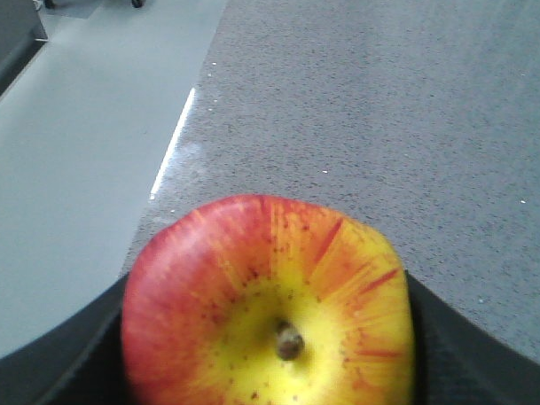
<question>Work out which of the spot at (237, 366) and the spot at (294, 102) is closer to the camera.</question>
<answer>spot at (237, 366)</answer>
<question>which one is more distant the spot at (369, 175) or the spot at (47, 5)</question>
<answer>spot at (47, 5)</answer>
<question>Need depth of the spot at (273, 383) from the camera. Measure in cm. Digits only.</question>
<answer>8.7</answer>
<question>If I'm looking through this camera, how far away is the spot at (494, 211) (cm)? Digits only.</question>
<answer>54.5</answer>
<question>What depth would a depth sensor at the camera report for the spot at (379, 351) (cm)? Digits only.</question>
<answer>8.4</answer>
